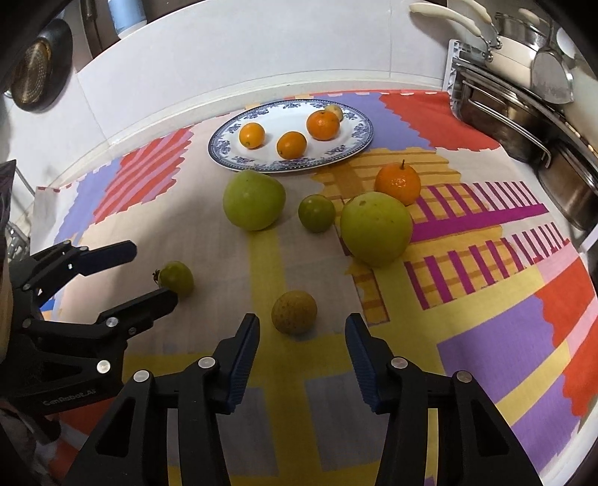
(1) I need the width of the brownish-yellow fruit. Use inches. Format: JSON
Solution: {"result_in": 1.0}
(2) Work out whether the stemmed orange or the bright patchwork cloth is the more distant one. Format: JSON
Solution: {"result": "stemmed orange"}
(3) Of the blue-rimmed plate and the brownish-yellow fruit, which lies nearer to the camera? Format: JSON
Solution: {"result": "brownish-yellow fruit"}
